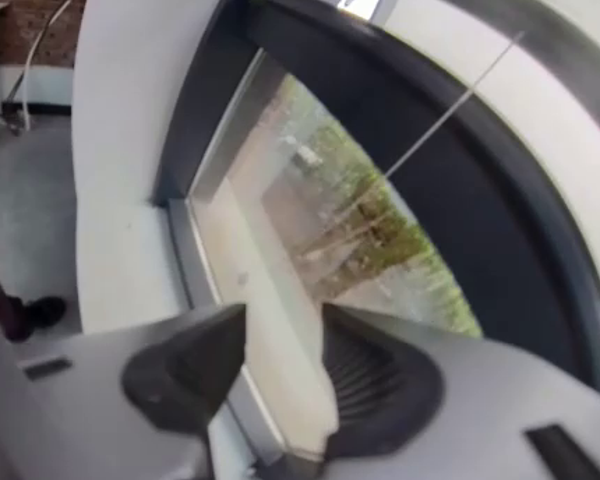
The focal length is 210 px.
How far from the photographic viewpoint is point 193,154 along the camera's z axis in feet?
1.75

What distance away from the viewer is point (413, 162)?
155 mm

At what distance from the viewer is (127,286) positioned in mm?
489

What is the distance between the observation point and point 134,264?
526mm

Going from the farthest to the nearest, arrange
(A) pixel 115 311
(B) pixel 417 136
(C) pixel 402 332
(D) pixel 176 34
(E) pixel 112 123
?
(A) pixel 115 311 → (E) pixel 112 123 → (D) pixel 176 34 → (B) pixel 417 136 → (C) pixel 402 332

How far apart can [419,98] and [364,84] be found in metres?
0.06

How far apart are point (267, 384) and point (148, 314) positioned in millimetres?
384

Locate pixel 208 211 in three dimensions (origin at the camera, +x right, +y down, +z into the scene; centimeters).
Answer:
(-34.0, -10.1, 72.9)

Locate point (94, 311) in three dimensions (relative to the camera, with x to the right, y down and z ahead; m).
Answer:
(-0.532, 0.217, 0.404)

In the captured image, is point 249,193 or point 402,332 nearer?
point 402,332

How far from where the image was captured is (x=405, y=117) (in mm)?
148

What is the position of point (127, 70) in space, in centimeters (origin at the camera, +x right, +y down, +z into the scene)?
(-35.7, -34.2, 26.0)

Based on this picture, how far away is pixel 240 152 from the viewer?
0.61 metres

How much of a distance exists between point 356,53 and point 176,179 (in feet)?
2.08

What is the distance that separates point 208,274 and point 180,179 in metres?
0.32

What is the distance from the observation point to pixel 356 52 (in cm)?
15.4

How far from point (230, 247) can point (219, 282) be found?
12.5cm

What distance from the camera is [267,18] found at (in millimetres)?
219

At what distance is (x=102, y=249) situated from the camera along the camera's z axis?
481 mm

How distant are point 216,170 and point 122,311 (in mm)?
518

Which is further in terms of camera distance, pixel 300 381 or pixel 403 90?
pixel 300 381

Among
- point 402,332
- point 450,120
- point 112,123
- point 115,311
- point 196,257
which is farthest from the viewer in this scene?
point 196,257

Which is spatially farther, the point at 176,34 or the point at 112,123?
the point at 112,123
